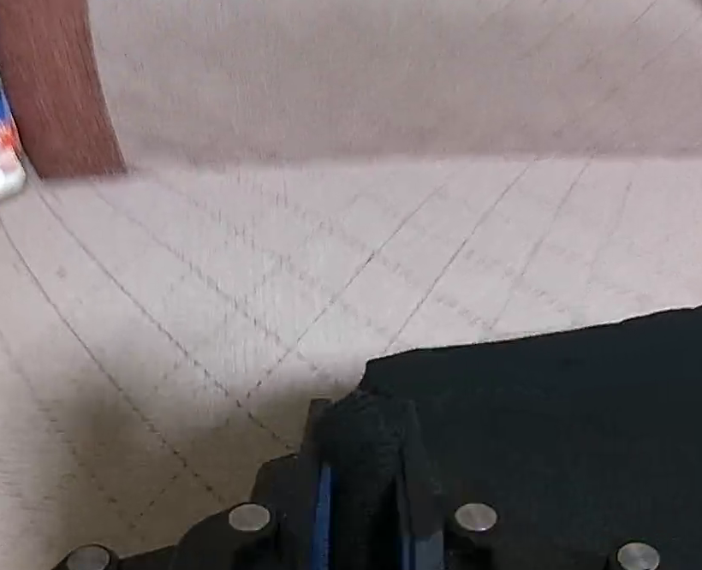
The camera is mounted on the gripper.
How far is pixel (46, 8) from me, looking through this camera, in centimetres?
26.2 cm
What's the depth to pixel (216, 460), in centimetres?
20.5 cm
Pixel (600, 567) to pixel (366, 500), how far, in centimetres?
5.9 cm
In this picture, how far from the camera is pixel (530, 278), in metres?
0.269 m
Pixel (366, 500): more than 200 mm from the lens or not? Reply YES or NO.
NO
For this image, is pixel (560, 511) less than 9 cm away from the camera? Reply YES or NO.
NO
